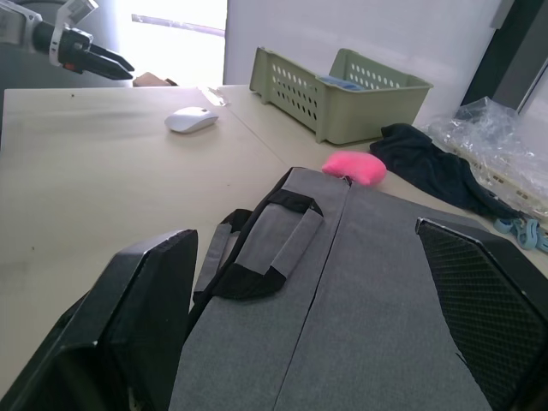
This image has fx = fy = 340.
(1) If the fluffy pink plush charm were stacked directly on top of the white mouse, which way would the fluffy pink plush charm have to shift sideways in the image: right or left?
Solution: left
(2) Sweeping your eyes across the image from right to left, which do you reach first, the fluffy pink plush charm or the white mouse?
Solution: the fluffy pink plush charm
